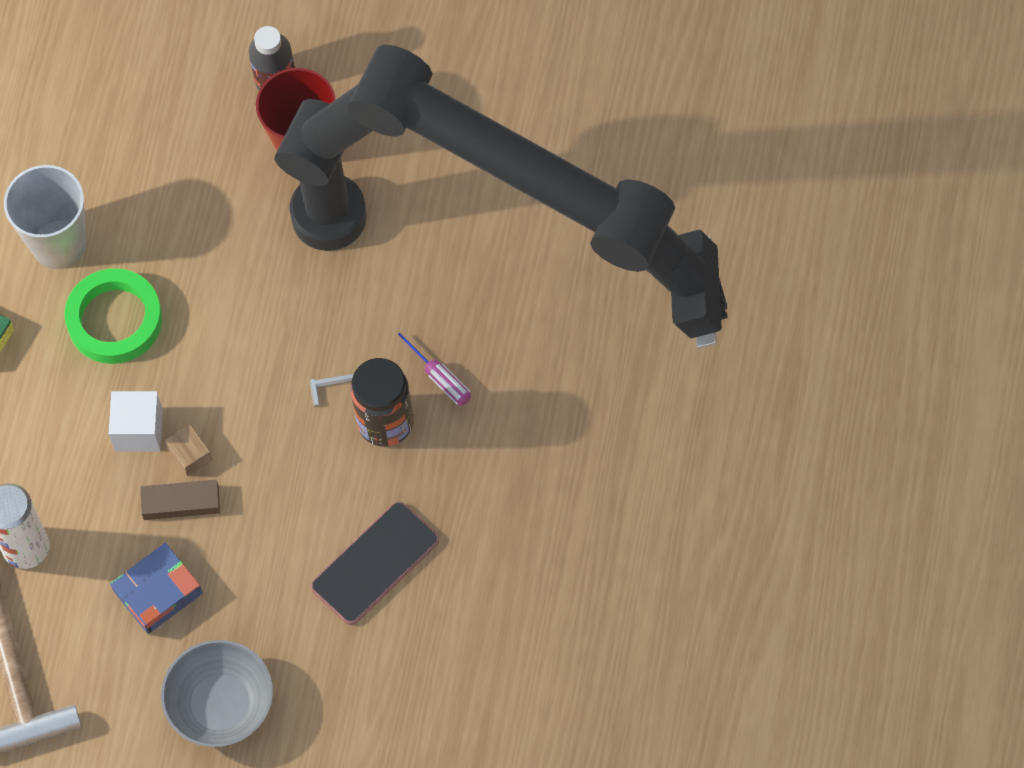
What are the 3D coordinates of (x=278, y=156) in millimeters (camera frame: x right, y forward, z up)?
(-257, 3999, 250)

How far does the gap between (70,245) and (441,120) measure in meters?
0.563

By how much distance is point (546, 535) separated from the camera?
158.64 inches

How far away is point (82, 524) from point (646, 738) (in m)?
0.676

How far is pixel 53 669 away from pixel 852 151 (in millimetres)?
1091

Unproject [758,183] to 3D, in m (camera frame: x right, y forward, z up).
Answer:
(0.284, 4.190, 0.231)

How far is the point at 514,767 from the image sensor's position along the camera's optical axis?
392.6cm

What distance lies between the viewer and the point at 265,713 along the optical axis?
3923mm

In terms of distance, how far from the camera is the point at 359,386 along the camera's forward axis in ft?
13.067

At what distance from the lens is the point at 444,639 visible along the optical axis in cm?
398.6

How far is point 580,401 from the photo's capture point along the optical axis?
4.091 meters

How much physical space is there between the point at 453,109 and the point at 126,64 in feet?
2.116

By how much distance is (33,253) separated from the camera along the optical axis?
4152 mm

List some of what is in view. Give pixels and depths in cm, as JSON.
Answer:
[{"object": "jar", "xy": [382, 402], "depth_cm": 397.4}, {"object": "block", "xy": [180, 499], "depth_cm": 404.3}]

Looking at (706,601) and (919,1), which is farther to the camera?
(919,1)

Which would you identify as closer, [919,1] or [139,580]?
[139,580]

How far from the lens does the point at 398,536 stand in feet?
13.212

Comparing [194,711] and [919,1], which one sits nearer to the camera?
[194,711]
